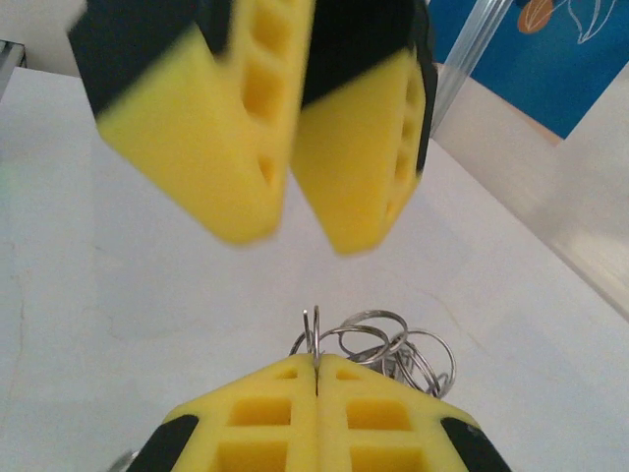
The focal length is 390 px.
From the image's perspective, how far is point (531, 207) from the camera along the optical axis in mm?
644

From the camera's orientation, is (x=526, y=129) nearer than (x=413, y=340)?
No

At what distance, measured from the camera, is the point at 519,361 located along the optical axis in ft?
1.214

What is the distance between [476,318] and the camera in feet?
1.307

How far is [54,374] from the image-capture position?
22.5 centimetres

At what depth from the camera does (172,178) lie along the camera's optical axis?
0.075 metres

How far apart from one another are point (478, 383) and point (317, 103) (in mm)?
299

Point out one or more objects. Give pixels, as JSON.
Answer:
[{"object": "keyring", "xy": [314, 333]}]

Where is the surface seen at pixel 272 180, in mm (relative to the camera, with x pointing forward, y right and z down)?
(75, -8, -11)

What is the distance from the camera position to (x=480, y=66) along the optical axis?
744mm

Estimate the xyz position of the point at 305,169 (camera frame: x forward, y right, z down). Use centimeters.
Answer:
(13.3, -0.3, -2.3)

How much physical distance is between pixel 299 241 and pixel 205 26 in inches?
13.38

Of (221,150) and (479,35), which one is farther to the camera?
(479,35)

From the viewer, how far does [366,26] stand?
0.400 feet

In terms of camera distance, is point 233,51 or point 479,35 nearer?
point 233,51

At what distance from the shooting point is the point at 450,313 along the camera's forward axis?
391 millimetres

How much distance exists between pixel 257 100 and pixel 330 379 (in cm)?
5.7

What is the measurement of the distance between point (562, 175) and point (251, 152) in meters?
0.673
